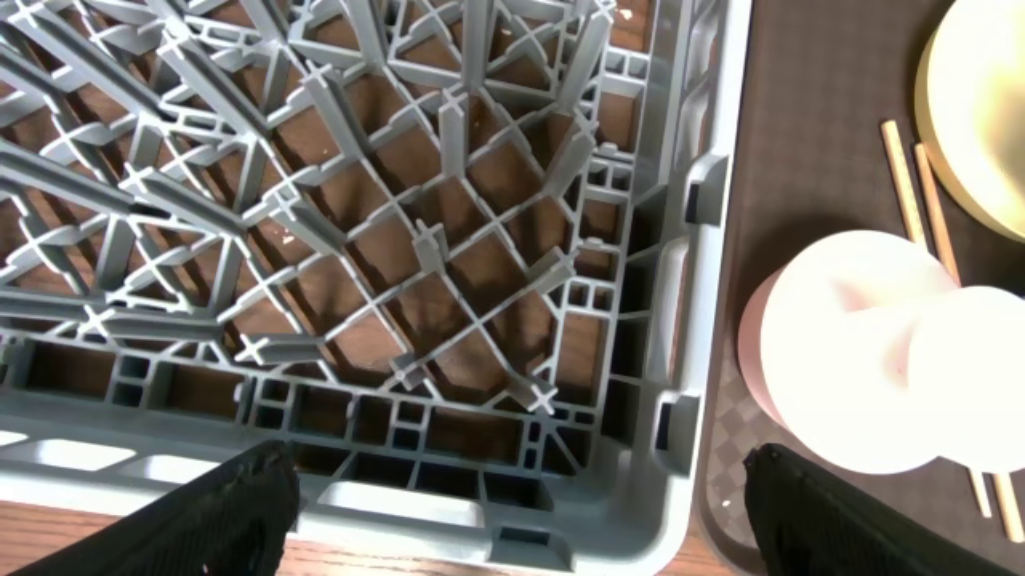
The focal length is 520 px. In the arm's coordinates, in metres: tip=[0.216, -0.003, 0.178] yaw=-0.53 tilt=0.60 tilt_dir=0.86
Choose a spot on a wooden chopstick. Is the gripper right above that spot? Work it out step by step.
Wooden chopstick: at (940, 237)
Where the gripper would land: (472, 396)
Gap right in the image ≈ 0.280 m
Gap up in the image ≈ 0.093 m
Image right, in the arm's axes = (cos(yaw), sin(yaw)) = (cos(-0.53), sin(-0.53)) = (0.863, -0.506)
Image up, in the arm's axes = (-sin(yaw), cos(yaw)) = (0.506, 0.863)
Move = gap right × image right + gap up × image up = 0.280 × (0.863, -0.506) + 0.093 × (0.506, 0.863) = (0.289, -0.061) m
New position = tip + move = (0.216, -0.003) + (0.289, -0.061) = (0.505, -0.064) m
Distance to move = √(0.289² + (-0.061)²) = 0.295 m
Lined up (within 0.02 m)? 0.295 ≥ 0.02, so no
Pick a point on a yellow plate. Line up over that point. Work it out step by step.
Yellow plate: at (969, 82)
Where the gripper would land: (472, 396)
Gap right in the image ≈ 0.295 m
Gap up in the image ≈ 0.187 m
Image right, in the arm's axes = (cos(yaw), sin(yaw)) = (cos(-0.53), sin(-0.53)) = (0.863, -0.506)
Image up, in the arm's axes = (-sin(yaw), cos(yaw)) = (0.506, 0.863)
Move = gap right × image right + gap up × image up = 0.295 × (0.863, -0.506) + 0.187 × (0.506, 0.863) = (0.349, 0.012) m
New position = tip + move = (0.216, -0.003) + (0.349, 0.012) = (0.565, 0.009) m
Distance to move = √(0.349² + 0.012²) = 0.349 m
Lined up to begin with (within 0.02 m)? 0.349 ≥ 0.02, so no
